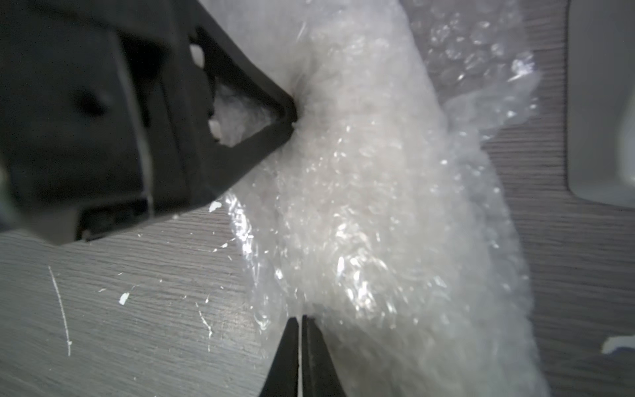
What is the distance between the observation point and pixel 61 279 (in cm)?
20.3

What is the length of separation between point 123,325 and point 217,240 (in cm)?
10.7

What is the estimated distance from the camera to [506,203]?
114 mm

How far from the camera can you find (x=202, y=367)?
15.5 centimetres

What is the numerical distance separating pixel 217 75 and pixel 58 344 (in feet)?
0.894

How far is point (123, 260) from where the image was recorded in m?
0.184

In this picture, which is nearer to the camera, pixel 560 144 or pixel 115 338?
pixel 560 144

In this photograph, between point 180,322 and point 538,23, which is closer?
point 538,23

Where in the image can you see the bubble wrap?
(361, 205)

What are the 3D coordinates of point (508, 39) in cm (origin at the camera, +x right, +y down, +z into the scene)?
(10.8, -8.0, 11.9)

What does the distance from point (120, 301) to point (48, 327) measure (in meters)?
0.090

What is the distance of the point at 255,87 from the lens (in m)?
0.088

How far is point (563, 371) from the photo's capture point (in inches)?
4.03

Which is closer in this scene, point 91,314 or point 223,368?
point 223,368

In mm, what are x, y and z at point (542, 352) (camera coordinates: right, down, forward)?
(112, 67, 105)

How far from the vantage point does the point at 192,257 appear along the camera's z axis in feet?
0.544

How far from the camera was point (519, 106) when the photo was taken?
11.5 cm

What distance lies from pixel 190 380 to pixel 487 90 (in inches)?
9.89
